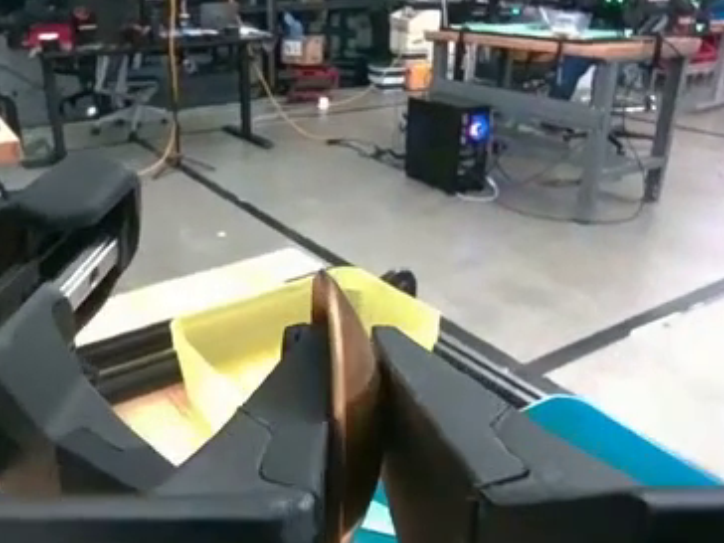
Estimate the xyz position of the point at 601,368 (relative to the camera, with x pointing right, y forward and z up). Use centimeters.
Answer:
(74.9, 212.7, -30.5)

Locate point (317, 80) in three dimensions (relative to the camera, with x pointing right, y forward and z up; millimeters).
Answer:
(-362, 5075, 1514)

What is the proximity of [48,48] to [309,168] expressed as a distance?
1625mm

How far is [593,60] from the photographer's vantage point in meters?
3.148

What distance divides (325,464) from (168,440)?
43.8cm

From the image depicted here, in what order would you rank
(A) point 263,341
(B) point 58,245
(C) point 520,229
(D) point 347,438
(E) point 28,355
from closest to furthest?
(D) point 347,438 → (E) point 28,355 → (B) point 58,245 → (A) point 263,341 → (C) point 520,229

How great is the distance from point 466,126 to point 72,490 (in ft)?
11.323

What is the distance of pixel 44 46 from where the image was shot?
3.293 m

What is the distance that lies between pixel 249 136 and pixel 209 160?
39.2 centimetres

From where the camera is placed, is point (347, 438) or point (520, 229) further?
point (520, 229)

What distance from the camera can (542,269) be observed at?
2.748m

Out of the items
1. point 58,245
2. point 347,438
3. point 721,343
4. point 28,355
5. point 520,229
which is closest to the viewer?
point 347,438

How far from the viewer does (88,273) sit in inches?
7.16

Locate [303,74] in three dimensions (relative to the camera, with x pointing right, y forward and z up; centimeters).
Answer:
(-46.7, 500.9, 154.5)

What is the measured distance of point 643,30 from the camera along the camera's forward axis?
3.093 m

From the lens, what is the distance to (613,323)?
7.779 ft

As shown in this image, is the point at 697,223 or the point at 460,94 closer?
the point at 697,223

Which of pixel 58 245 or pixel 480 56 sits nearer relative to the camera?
pixel 58 245

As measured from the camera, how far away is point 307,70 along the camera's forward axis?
5010mm

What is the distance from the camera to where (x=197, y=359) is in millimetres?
453

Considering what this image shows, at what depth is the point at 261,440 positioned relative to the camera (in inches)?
2.65

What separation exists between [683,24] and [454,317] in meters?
1.961

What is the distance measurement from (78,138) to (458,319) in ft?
9.688
